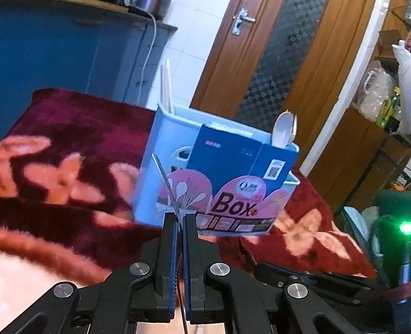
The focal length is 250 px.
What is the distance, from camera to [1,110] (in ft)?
1.509

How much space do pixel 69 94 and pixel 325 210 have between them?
56.6 centimetres

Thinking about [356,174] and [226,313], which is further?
[356,174]

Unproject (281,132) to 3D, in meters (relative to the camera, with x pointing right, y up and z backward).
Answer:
(0.101, 0.045, -0.315)

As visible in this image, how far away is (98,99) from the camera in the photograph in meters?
0.459

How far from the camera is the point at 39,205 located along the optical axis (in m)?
0.204

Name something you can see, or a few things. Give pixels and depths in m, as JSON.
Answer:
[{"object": "light-blue utensil box", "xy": [216, 178], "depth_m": 0.238}, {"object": "wooden door", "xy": [287, 35], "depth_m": 1.292}]

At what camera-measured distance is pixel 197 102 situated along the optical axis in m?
1.563

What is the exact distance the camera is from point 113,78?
1.018 meters

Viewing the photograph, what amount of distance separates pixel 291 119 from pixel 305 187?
0.740ft

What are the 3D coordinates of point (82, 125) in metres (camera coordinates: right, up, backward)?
(-0.196, 0.065, -0.355)

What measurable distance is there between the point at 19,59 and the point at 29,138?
0.364 m

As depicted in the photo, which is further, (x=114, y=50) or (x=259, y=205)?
(x=114, y=50)

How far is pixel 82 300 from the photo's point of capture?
0.063 m

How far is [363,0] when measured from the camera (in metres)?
1.066

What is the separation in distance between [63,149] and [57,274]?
0.615ft

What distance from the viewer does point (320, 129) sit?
150.7cm

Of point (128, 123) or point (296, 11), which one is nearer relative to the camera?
point (128, 123)
